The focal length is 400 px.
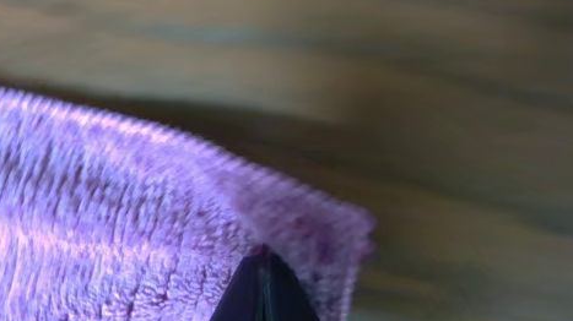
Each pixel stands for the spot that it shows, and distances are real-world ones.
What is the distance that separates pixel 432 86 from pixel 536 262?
0.151 ft

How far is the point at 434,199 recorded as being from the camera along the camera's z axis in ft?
0.31

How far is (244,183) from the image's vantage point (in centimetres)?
9.4

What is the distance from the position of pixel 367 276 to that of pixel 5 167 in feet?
0.32

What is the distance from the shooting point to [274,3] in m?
0.09

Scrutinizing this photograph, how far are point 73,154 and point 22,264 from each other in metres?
0.04

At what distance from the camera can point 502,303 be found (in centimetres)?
9.6

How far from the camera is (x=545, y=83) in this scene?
0.09 meters

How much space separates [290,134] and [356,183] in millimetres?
19

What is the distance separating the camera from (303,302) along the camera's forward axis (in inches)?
2.83

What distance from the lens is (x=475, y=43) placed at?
87 mm

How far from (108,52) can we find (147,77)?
0.039 ft

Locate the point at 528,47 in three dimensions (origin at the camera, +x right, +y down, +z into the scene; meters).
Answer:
(0.051, -0.024, 0.086)

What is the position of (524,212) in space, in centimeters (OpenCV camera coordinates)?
(5.2, 1.1, 9.2)

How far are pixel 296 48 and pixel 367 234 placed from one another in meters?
0.05

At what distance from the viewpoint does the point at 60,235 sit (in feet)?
0.33

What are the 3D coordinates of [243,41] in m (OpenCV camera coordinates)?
(-0.010, -0.028, 0.091)

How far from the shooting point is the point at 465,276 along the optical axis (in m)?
0.10
